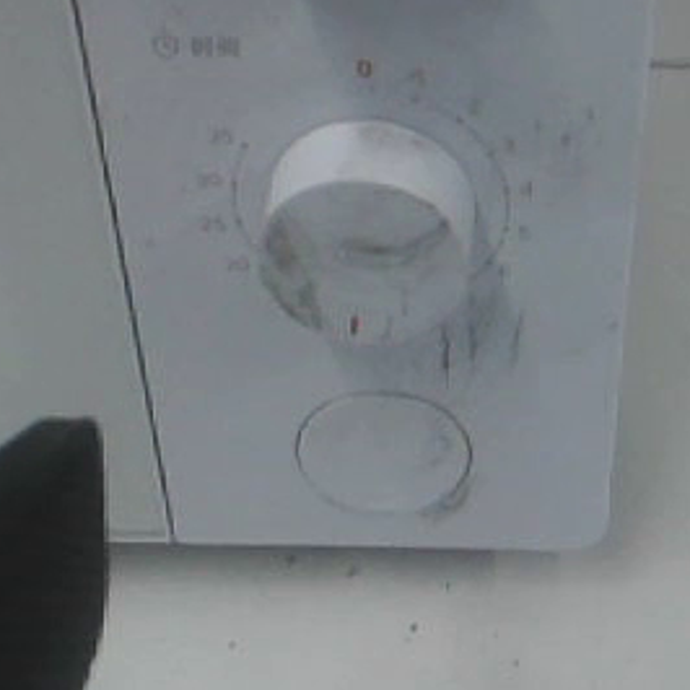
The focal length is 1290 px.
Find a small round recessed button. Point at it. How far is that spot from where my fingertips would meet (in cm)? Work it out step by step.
Where the fingertips would meet: at (500, 509), depth ≈ 12.0 cm
Small round recessed button: at (374, 450), depth ≈ 26.1 cm
Ahead = object depth - fingertip depth = 26.1 - 12.0 = 14.1 cm
Right of the fingertips ≈ -2.5 cm
Down from the fingertips ≈ 2.4 cm
Total distance = √(ahead² + right² + down²) = √(14.1² + (-2.5)² + 2.4²) = 14.5 cm
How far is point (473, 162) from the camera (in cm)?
22.2
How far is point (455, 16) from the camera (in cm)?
20.7
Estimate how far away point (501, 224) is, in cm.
22.9
